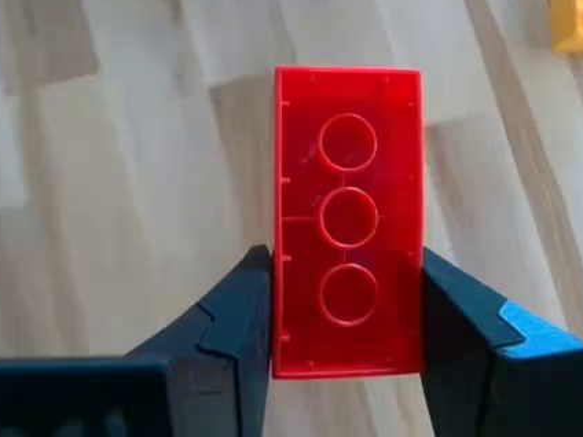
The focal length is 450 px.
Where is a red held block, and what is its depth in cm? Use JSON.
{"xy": [348, 257], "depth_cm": 9.2}
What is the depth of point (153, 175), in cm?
20.0
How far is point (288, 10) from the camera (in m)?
0.21
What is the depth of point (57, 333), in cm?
19.0
